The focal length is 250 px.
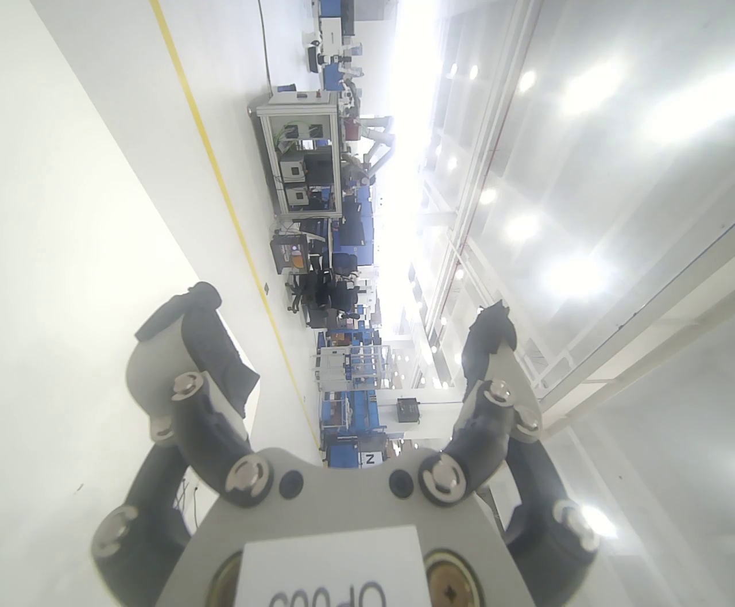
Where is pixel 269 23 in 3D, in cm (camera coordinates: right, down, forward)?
(-107.4, -352.8, 325.8)

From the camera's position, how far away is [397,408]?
725.3 centimetres

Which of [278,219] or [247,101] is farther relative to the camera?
[278,219]

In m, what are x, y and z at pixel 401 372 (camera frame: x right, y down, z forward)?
(1.470, 2.192, 7.887)

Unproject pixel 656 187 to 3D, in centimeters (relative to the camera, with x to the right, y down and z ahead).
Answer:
(376.6, -141.4, 318.2)

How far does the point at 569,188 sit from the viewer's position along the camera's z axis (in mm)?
4148

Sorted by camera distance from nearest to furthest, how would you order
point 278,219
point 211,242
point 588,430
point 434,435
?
point 211,242
point 278,219
point 588,430
point 434,435

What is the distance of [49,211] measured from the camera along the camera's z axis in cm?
29.1

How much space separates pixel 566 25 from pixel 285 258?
18.046 feet

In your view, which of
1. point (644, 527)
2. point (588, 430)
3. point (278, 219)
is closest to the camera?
point (278, 219)

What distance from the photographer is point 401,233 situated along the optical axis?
6007mm

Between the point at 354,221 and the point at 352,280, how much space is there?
1126mm

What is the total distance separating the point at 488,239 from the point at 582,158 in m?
2.349

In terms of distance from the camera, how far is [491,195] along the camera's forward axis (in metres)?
5.710

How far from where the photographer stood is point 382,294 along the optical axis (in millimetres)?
6881

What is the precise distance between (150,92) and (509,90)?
5.962 meters

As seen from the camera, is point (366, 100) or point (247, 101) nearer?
point (247, 101)

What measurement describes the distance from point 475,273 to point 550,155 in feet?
8.849

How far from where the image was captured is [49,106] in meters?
0.294

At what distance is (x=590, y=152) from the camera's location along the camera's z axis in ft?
12.437

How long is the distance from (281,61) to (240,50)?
1685mm

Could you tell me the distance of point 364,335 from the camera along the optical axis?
7.103 meters

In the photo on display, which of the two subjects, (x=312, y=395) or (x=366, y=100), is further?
(x=312, y=395)
